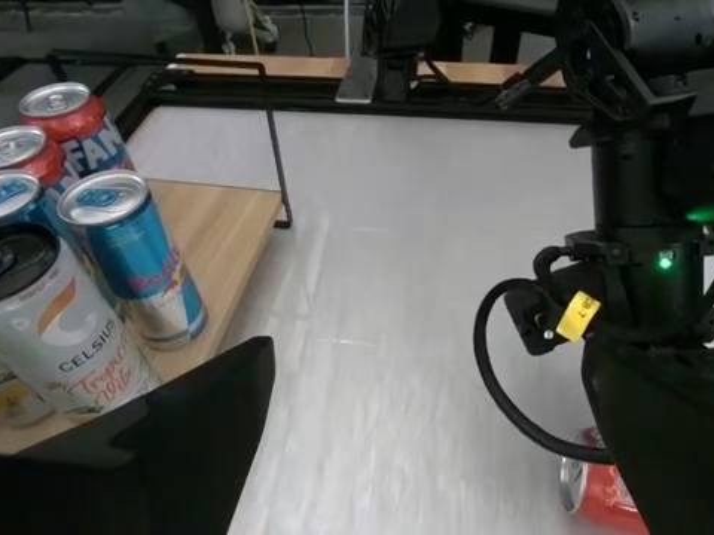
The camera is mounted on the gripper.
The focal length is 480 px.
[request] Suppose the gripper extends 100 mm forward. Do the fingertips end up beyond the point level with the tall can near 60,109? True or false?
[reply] false
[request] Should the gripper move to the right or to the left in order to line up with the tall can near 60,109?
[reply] left
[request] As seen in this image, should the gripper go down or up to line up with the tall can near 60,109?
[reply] up
